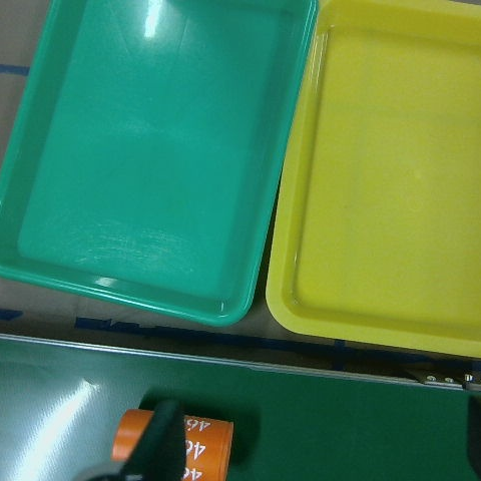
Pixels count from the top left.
The orange cylinder at (209, 436) lies ahead of the gripper tips, along the gripper axis, by 16.6 centimetres.
The shallow yellow plastic tray at (419, 222) lies ahead of the gripper tips, along the gripper axis, by 29.6 centimetres.
For the TCP to aim directly at the shallow yellow plastic tray at (419, 222), the required in-plane correction is 11.3 centimetres to the right and 4.2 centimetres up.
The up/down move of the end effector in its own frame that lines it up with the orange cylinder at (209, 436) is 10.3 centimetres down.
